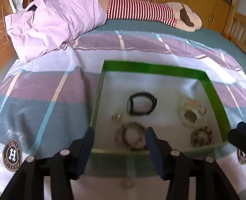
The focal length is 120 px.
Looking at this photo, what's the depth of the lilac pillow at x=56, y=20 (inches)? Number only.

14.8

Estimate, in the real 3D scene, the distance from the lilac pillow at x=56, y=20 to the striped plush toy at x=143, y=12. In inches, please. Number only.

24.7

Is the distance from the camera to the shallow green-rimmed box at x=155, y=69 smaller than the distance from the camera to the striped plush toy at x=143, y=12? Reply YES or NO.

YES.

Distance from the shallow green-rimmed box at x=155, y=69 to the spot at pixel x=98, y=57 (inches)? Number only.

8.5

